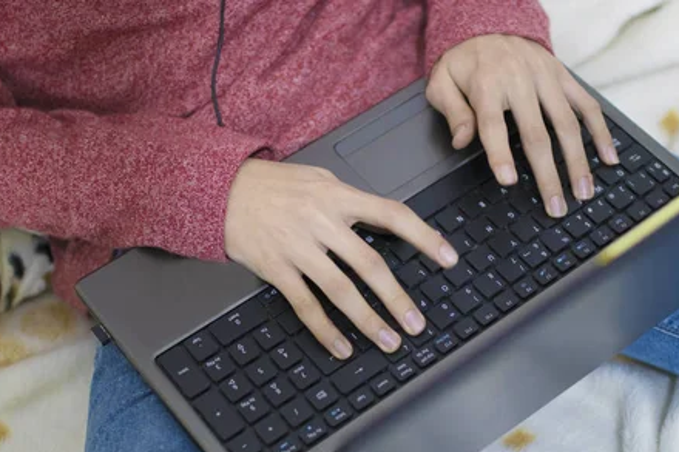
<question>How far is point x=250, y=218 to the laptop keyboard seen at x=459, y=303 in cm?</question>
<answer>It's about 14.7 cm.</answer>
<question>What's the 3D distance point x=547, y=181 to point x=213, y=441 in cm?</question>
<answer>Roughly 27.8 cm in a straight line.</answer>
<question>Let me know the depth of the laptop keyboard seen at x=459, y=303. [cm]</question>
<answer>93.7 cm.</answer>
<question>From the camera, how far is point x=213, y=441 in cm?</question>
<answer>Approximately 89.3 cm.</answer>
